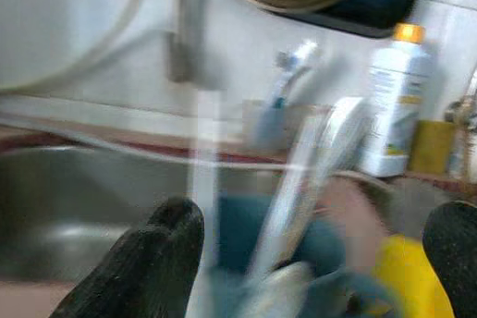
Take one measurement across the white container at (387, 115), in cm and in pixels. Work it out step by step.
Actual span ≈ 22.8 cm
Edges: (372, 174), (412, 25)
Apparent span = √((412 − 372)² + (174 − 25)²) = 154 px
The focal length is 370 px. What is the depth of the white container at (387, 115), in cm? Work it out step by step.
Distance from the camera = focal length × actual span ÷ apparent span = 370 × 22.8 ÷ 154 = 54.8 cm
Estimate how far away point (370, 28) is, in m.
0.58
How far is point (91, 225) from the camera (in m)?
0.56
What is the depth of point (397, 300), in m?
0.18
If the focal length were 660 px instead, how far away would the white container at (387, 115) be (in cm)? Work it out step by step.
Distance from the camera = focal length × actual span ÷ apparent span = 660 × 22.8 ÷ 154 = 97.7 cm
